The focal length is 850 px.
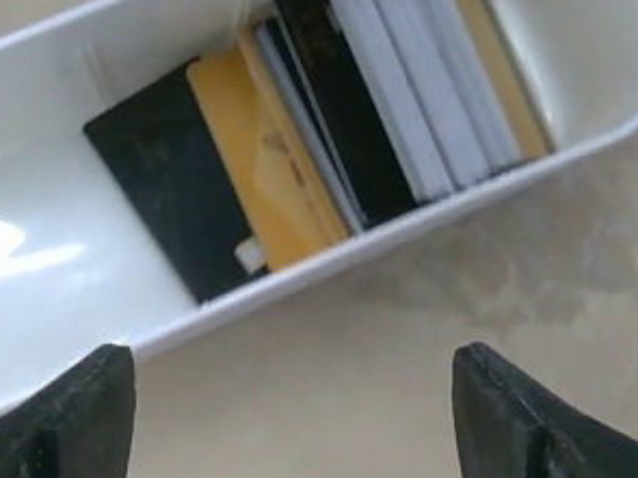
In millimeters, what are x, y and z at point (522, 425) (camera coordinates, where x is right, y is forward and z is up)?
(25, 105, -23)

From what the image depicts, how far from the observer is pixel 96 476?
0.12 m

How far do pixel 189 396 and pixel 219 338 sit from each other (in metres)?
0.02

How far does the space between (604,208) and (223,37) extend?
0.17 m

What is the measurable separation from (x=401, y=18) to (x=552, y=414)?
0.702 ft

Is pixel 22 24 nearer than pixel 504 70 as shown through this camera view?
No

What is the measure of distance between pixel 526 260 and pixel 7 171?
20.3 cm

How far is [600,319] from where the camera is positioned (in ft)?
1.11

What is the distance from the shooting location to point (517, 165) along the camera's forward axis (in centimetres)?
30.1

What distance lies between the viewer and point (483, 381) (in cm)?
12.8

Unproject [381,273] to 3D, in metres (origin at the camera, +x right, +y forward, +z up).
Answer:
(0.024, 0.331, -0.014)

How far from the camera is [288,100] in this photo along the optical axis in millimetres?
300

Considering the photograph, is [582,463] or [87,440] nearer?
[582,463]

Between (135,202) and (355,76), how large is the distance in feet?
0.30

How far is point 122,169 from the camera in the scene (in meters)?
0.31

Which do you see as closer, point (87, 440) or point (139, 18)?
point (87, 440)

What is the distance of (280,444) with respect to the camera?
1.039ft

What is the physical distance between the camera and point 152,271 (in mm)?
318

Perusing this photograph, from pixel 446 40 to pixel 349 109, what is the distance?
41 millimetres

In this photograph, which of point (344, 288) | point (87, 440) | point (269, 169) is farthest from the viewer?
point (344, 288)

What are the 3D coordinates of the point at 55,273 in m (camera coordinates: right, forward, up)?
(-0.099, 0.315, -0.013)

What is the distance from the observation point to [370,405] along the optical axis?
1.058ft

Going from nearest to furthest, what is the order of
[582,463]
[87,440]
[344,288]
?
[582,463], [87,440], [344,288]
